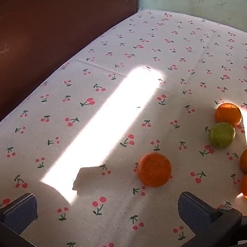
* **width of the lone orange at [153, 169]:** 32 mm
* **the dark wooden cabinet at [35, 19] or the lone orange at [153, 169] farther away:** the dark wooden cabinet
